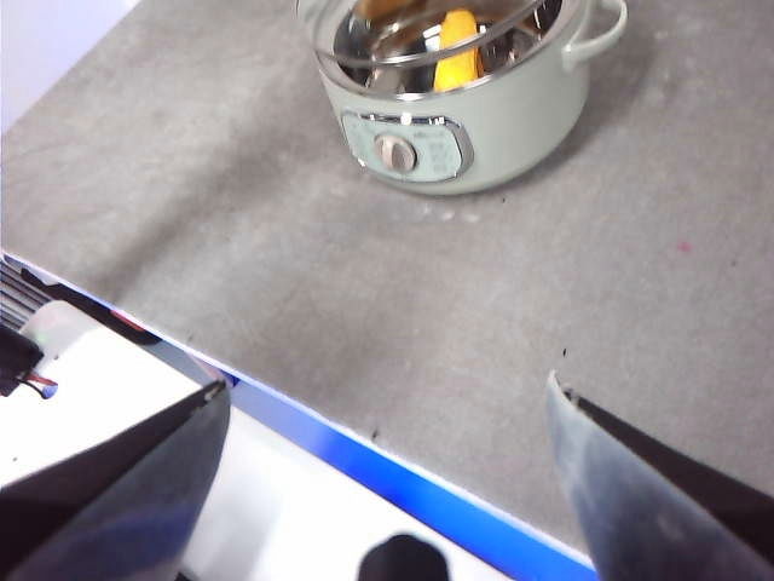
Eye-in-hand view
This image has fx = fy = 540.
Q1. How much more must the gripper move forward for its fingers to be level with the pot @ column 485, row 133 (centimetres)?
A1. Looks like 35.5 centimetres.

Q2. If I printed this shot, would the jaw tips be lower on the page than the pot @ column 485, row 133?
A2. Yes.

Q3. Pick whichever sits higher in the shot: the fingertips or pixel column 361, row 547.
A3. In the shot, the fingertips appear higher than pixel column 361, row 547.

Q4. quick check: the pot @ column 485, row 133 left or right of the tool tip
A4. Looks like right.

